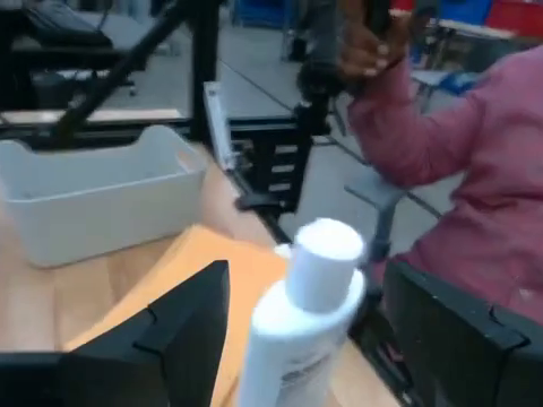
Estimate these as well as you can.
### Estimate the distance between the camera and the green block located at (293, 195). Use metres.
No green block in view

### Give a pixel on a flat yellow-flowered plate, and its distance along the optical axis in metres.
Not in frame

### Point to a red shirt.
(517, 193)

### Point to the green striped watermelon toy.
Green striped watermelon toy not found

